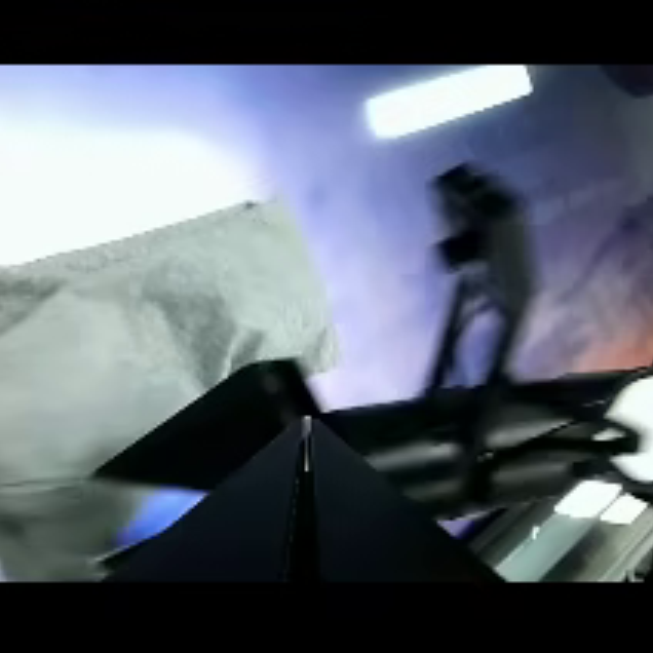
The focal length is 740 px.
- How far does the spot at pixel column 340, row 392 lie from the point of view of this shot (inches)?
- about 22.6 in
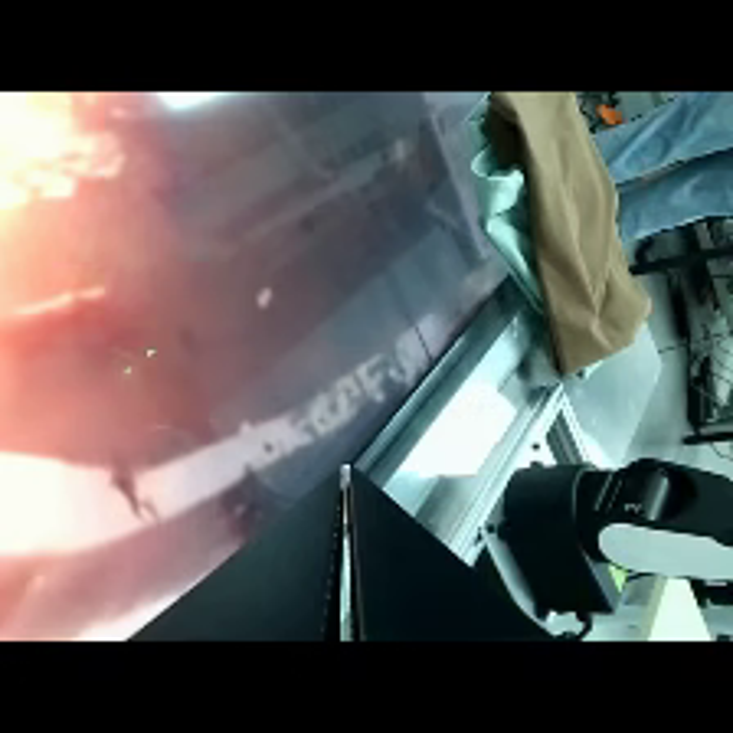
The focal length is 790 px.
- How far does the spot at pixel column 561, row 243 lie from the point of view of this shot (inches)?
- about 33.3 in
